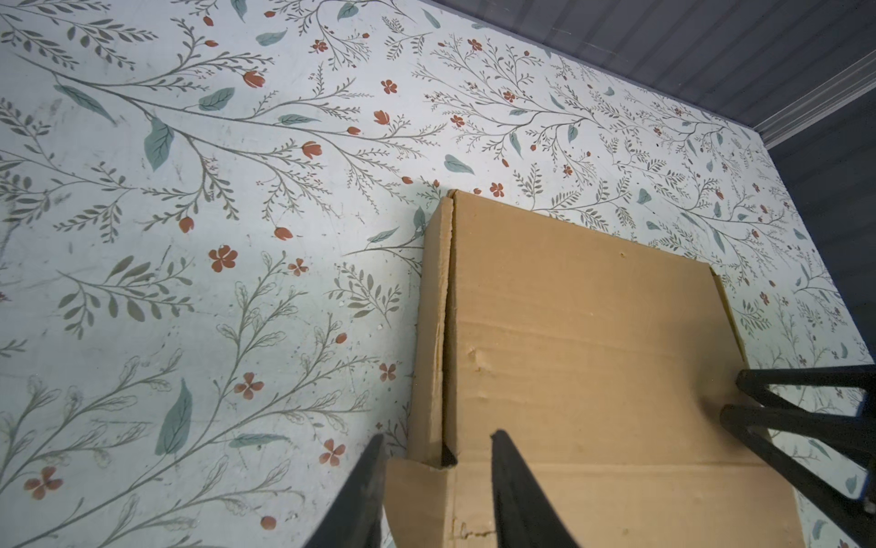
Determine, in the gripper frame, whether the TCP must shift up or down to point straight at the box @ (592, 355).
down
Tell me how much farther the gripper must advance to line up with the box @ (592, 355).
9.9 centimeters
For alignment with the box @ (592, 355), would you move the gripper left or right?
right
